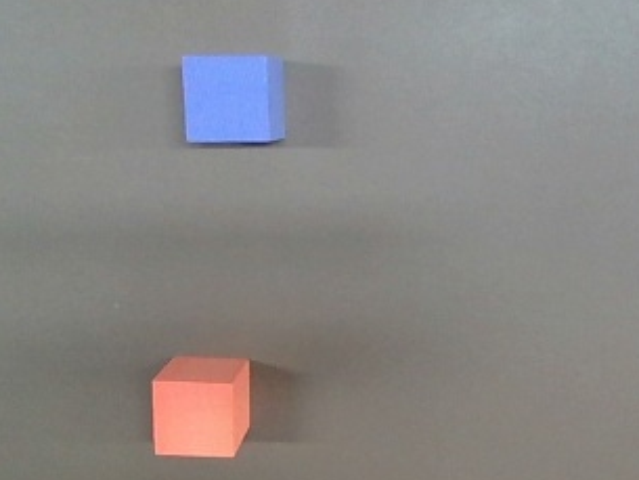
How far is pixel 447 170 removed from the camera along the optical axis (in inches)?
24.77

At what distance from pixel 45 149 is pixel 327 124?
225 millimetres

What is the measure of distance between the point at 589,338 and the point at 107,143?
414 mm

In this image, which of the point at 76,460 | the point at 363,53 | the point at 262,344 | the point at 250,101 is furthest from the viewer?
the point at 76,460

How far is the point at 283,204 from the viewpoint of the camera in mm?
654

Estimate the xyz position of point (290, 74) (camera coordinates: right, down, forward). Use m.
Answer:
(-0.020, -0.127, 0.635)

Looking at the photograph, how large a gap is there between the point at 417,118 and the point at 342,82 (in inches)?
2.51

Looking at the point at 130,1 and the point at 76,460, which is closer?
the point at 130,1

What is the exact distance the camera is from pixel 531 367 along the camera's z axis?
2.121ft

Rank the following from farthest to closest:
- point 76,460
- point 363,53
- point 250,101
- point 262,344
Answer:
1. point 76,460
2. point 262,344
3. point 363,53
4. point 250,101

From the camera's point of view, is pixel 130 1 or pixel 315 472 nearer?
pixel 130 1

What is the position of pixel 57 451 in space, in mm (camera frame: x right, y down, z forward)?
(-220, 181, 723)

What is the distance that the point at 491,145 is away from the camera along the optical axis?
0.620 metres

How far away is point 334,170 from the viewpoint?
0.643 meters

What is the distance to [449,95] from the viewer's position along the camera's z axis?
2.029 ft

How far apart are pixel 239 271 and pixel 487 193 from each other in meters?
0.208

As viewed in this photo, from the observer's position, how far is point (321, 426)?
68.3 cm

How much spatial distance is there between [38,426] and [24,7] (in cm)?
34.2

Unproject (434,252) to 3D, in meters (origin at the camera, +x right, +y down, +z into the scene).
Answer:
(0.093, 0.010, 0.642)

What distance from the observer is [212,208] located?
66.4cm

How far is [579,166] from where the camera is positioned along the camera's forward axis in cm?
61.2

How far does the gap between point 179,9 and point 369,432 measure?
36.9 centimetres
